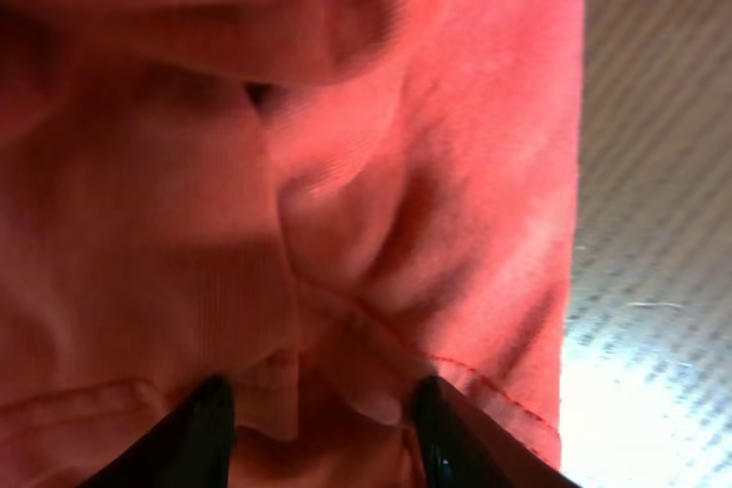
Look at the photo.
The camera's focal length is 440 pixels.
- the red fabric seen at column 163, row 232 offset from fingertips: 0.033 m to the left, 0.035 m up, 0.011 m forward
